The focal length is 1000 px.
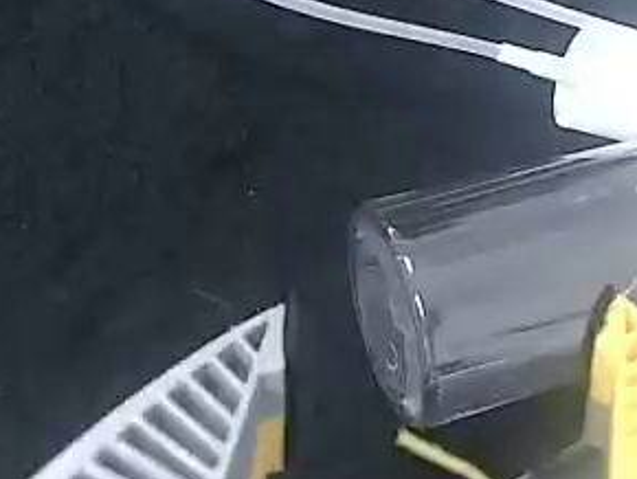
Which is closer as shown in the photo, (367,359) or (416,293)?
(416,293)

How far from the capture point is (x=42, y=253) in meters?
0.20

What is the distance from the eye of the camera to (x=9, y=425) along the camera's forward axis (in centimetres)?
19.1

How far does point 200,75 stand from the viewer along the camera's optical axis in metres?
0.22

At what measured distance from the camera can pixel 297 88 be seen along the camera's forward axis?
218 mm

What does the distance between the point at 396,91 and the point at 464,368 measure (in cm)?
7.5

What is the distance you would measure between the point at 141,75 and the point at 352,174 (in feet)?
0.16

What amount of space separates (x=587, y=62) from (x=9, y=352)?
13.2cm

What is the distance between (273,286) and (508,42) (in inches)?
3.14

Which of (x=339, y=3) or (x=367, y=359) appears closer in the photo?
(x=367, y=359)

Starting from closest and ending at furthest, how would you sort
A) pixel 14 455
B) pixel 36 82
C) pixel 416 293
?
pixel 416 293 → pixel 14 455 → pixel 36 82

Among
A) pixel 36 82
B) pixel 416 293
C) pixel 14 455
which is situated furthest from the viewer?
pixel 36 82

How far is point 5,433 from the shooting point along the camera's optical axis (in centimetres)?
19.0

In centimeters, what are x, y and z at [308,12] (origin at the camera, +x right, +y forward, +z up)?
(-0.2, 22.3, 5.1)

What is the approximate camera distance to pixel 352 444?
19.6cm

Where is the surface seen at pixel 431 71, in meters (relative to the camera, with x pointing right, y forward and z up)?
(0.025, 0.223, 0.038)

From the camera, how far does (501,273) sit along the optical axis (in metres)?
0.17

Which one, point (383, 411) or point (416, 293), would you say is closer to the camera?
point (416, 293)

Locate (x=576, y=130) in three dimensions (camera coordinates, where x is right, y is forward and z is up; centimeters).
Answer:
(5.8, 21.9, 2.4)

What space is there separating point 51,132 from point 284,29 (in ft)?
0.18

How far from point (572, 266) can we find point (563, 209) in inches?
0.44

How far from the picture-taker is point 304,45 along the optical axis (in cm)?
22.1

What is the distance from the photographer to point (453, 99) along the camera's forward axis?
22.1cm
